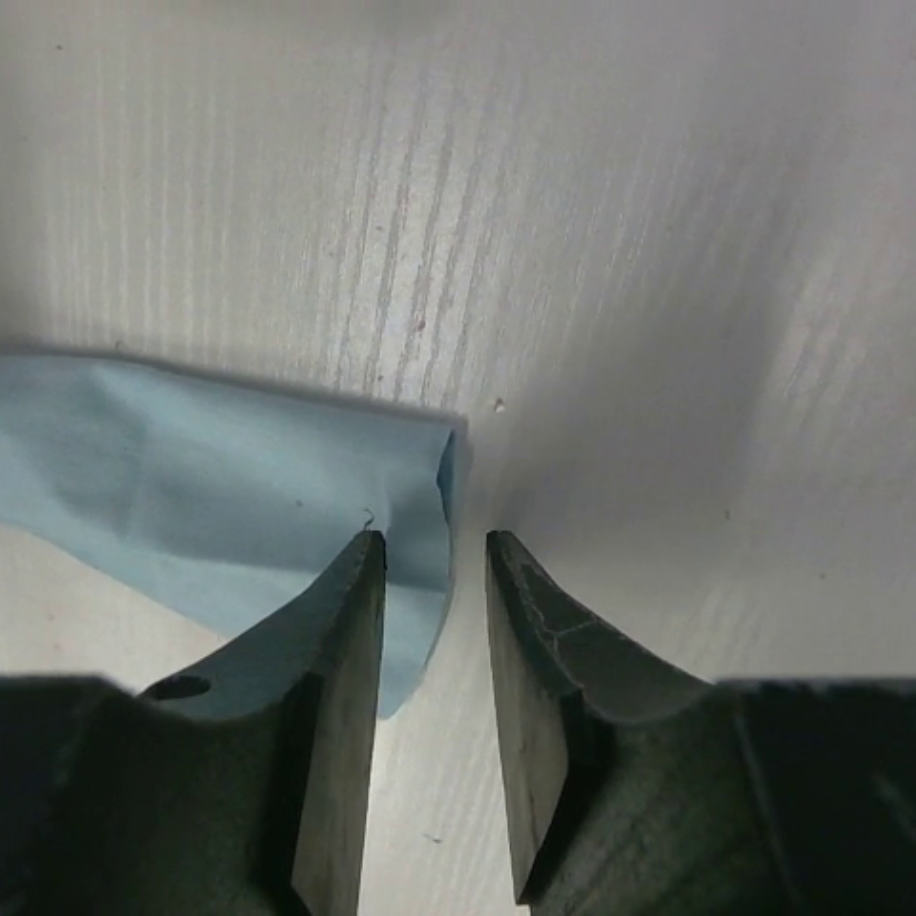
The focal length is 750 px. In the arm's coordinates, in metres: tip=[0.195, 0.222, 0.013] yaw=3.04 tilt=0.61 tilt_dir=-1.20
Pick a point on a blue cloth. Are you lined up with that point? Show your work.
Blue cloth: at (212, 495)
Where the gripper would land, going straight down: (441, 536)
Error right in the picture ~ -0.052 m
Error up in the picture ~ 0.003 m
Picture right, in the arm's axes = (cos(yaw), sin(yaw)) = (cos(3.04), sin(3.04)) = (-0.995, 0.101)
Picture up, in the arm's axes = (-sin(yaw), cos(yaw)) = (-0.101, -0.995)
Move = error right * picture right + error up * picture up = -0.052 * (-0.995, 0.101) + 0.003 * (-0.101, -0.995) = (0.051, -0.008) m
New position = tip + move = (0.195, 0.222) + (0.051, -0.008) = (0.246, 0.214) m
Distance to move = sqrt(0.051**2 + (-0.008)**2) = 0.052 m
Lined up (within 0.02 m)? 0.052 >= 0.02, so no
